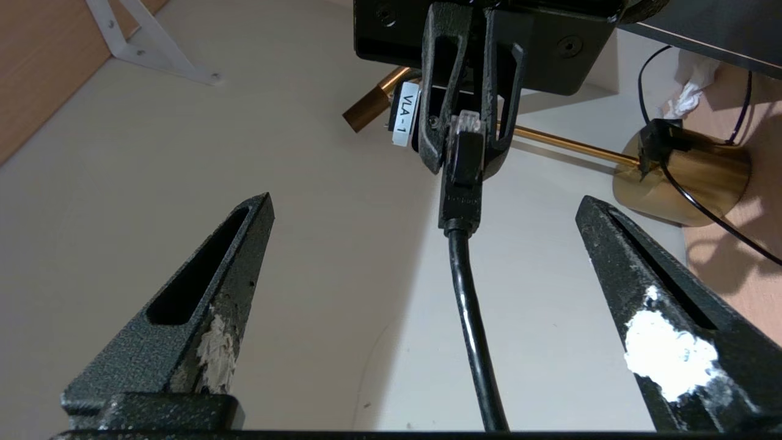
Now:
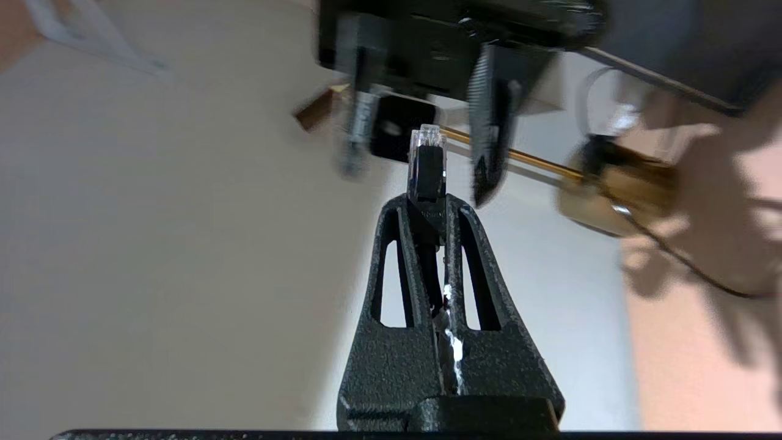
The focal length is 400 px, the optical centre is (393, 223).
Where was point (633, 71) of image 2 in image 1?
[700, 49]
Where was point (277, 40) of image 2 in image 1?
[323, 42]
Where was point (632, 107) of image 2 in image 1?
[695, 87]
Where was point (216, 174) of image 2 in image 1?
[273, 177]
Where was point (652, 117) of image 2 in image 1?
[718, 96]
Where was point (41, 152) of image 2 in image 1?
[118, 164]
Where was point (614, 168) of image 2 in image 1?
[678, 153]
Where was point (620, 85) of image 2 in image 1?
[680, 63]
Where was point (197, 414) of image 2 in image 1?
[268, 406]
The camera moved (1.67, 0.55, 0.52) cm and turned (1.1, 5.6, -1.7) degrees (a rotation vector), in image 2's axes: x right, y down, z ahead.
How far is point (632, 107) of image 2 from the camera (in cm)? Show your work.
Match in image 1: (695, 87)
Lens distortion: small
Without the rotation = (695, 87) rotated by (-1.1, -5.6, 1.7) degrees = (640, 112)
Parallax in x = 640 − 632 = 8 px, too small to triangulate
Depth by eye ≈ 66.9 cm
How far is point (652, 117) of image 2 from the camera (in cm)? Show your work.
Match in image 1: (718, 96)
Lens distortion: small
Without the rotation = (718, 96) rotated by (-1.1, -5.6, 1.7) degrees = (659, 121)
Parallax in x = 659 − 652 = 7 px, too small to triangulate
Depth by eye ≈ 63.1 cm
